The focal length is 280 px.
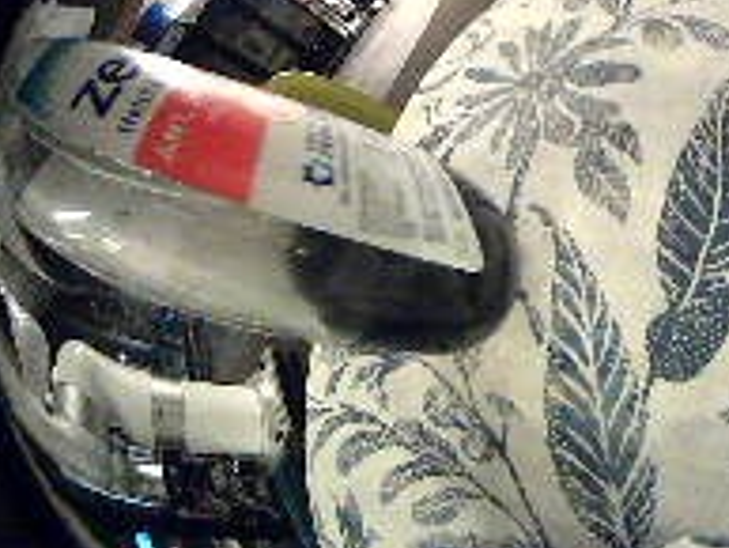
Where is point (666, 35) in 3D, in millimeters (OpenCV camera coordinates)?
(116, -104, 44)

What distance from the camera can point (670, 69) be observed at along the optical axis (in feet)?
0.151

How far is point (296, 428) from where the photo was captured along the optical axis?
352mm

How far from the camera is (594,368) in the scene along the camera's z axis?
66mm

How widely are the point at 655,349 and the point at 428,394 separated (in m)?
0.090

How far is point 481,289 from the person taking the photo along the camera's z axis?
9.2 cm

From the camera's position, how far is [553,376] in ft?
0.251

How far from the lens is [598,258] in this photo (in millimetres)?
70

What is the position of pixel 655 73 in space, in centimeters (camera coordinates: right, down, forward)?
(10.5, -8.0, 5.2)

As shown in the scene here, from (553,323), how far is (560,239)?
0.030 m

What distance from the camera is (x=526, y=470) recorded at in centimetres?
7.7

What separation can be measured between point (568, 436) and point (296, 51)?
380.3 cm

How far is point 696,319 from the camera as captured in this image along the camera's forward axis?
0.136ft

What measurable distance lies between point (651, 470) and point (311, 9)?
4058 millimetres

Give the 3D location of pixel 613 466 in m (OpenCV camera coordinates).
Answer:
(0.065, 0.064, 0.054)

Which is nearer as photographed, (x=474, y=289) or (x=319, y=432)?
(x=474, y=289)

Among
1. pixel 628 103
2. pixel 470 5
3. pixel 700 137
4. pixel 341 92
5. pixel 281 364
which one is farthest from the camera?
pixel 470 5

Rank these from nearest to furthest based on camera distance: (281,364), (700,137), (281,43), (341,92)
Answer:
(700,137), (281,364), (341,92), (281,43)

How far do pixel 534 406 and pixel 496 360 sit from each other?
0.021m

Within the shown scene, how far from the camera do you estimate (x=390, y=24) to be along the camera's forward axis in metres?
2.281

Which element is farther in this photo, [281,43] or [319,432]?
[281,43]

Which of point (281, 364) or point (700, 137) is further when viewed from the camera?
point (281, 364)

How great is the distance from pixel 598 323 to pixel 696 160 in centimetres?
6.6
